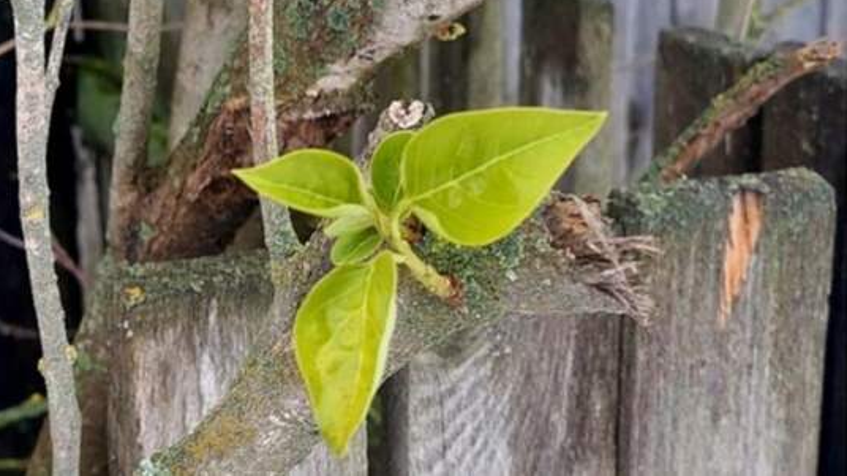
The estimated length of the green leaf at x=490, y=168 is 7.8 cm.
Between the thick tree branch at x=740, y=106 and the cluster of leaves at x=372, y=241, the one that lies farther from the camera is the thick tree branch.
The breadth of the green leaf at x=490, y=168 is about 4.4 cm.
The depth of the green leaf at x=490, y=168 is 88.0 cm.
